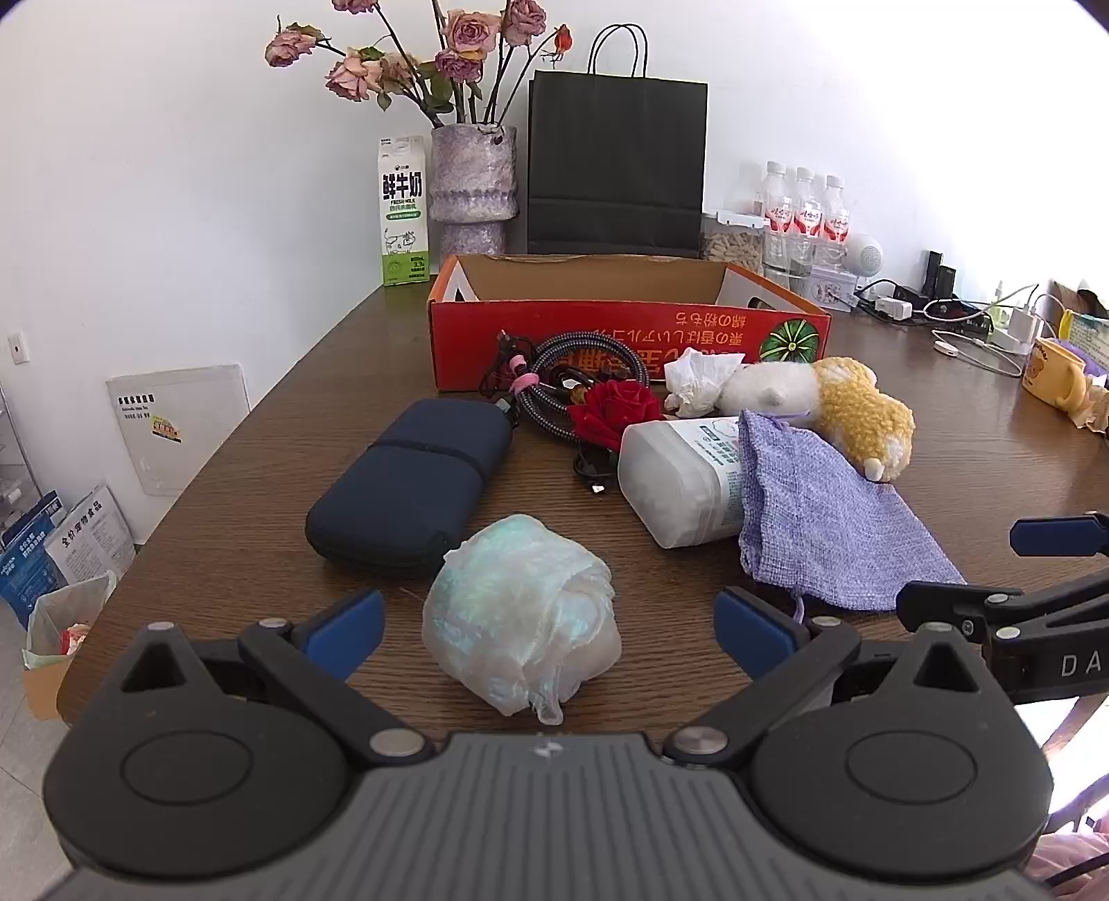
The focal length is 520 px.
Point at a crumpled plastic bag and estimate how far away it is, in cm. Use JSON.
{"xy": [522, 617], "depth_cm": 13.9}
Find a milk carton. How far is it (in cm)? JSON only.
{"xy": [403, 212], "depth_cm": 67.3}
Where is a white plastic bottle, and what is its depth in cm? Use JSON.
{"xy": [676, 482], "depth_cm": 22.3}
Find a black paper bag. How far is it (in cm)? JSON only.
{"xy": [615, 167], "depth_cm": 64.3}
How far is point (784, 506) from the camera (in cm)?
20.2
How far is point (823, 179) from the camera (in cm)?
71.6
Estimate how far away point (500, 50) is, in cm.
50.8
